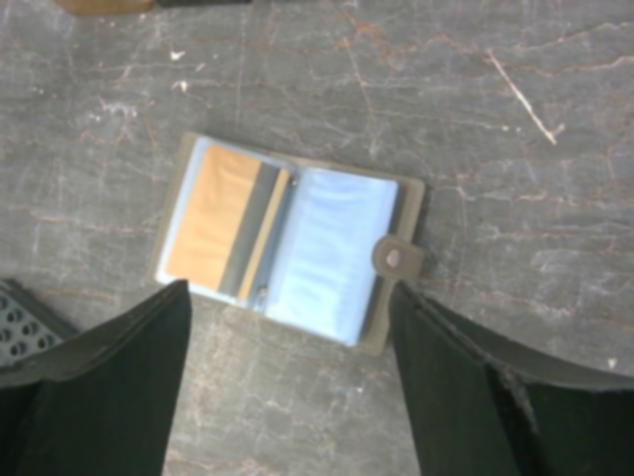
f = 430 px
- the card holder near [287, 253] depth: 26 cm
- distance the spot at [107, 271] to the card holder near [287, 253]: 14 cm
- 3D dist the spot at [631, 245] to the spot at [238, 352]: 23 cm
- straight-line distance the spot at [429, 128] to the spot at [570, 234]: 10 cm
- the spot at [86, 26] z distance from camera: 32 cm
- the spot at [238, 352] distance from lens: 27 cm
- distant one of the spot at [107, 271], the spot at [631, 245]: the spot at [107, 271]
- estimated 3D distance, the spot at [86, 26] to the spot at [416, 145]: 27 cm
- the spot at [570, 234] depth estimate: 24 cm
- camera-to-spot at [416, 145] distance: 26 cm
